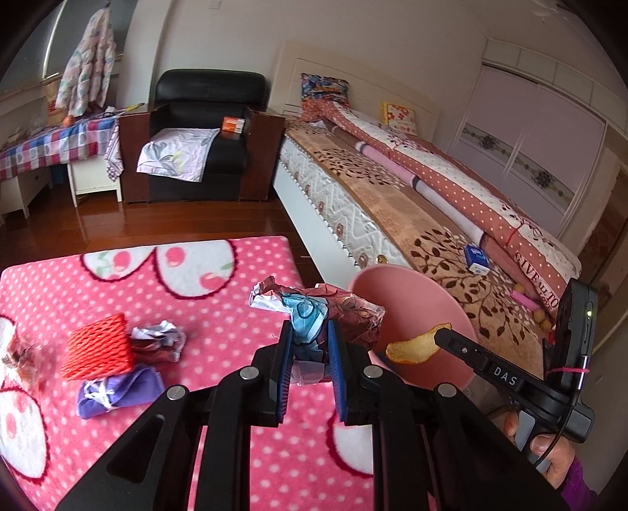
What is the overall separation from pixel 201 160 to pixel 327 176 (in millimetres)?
688

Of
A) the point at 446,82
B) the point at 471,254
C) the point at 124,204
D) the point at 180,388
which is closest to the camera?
the point at 180,388

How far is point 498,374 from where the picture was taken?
11.6 centimetres

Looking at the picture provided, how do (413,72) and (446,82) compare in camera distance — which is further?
(446,82)

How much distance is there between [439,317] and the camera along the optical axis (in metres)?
0.376

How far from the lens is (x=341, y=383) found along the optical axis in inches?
2.92

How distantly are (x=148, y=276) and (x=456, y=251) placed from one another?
0.634m

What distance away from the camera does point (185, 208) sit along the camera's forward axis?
1.206m

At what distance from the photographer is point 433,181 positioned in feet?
2.290

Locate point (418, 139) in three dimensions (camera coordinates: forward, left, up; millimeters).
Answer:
(1911, -1017, 1209)

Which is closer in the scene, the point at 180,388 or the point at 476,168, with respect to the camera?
the point at 180,388

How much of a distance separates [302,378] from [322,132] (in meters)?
1.376

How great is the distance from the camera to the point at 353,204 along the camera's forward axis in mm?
742

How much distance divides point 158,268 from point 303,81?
1.787 metres

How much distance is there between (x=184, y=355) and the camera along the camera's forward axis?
0.213 m

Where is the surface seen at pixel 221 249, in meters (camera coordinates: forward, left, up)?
(0.328, 0.129, 0.024)

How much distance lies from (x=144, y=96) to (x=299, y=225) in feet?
5.091

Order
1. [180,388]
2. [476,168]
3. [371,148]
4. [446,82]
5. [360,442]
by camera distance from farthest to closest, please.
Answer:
[476,168] > [446,82] > [371,148] > [360,442] > [180,388]

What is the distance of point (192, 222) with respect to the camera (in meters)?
1.143

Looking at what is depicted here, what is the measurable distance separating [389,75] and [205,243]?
2.249 metres

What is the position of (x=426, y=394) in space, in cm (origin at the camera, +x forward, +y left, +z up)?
(6.9, -4.0, -4.4)

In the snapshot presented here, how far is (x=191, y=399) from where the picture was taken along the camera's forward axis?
0.065 meters

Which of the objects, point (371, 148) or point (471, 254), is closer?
point (471, 254)
